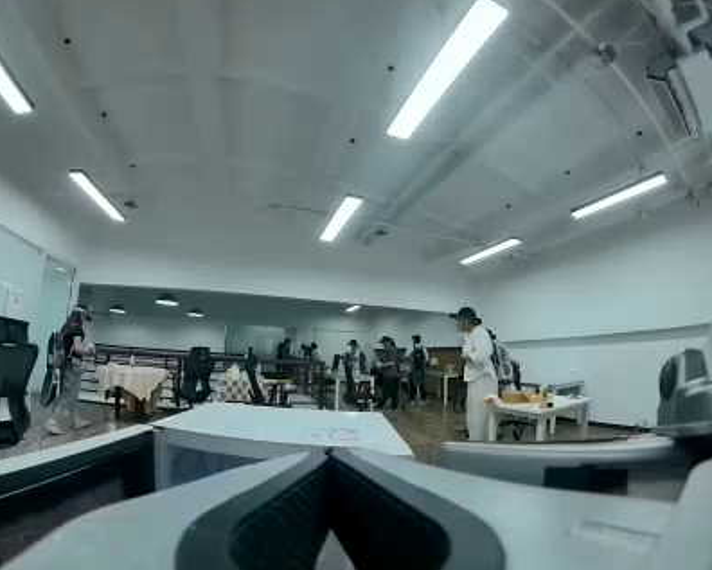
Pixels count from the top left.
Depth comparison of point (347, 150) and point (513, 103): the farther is point (347, 150).
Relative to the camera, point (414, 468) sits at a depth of 3.4 in.
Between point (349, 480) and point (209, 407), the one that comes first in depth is point (349, 480).
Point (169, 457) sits 13.6 in from the camera.
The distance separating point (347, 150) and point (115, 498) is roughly 154.4 in.
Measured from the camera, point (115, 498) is 9.3 in away.
